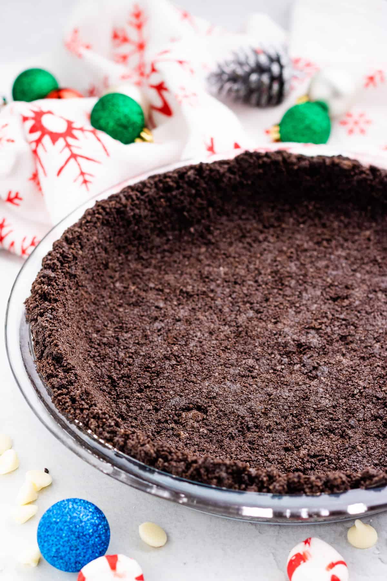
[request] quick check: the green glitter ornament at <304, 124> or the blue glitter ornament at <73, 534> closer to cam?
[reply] The blue glitter ornament
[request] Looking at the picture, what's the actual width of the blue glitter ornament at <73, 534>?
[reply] 0.031 m
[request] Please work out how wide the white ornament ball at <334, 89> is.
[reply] 0.028 m
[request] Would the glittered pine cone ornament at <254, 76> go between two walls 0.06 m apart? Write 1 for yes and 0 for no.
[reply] 1
